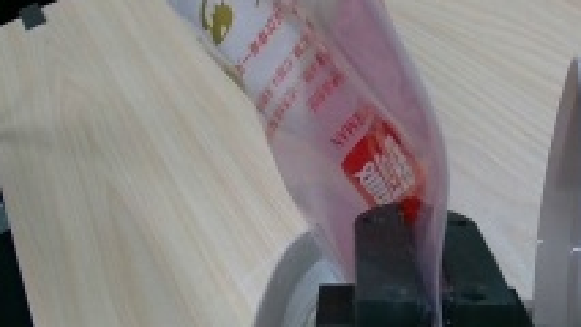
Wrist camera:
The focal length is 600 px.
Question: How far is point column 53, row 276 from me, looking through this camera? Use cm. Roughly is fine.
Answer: The depth is 37 cm.

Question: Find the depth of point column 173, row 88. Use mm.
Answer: It's roughly 473 mm from the lens.

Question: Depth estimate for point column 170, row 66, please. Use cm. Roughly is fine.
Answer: Close to 50 cm.

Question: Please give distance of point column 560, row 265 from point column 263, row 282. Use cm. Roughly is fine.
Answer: About 21 cm apart.

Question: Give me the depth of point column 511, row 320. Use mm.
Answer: 75 mm, roughly.

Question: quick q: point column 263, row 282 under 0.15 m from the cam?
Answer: no

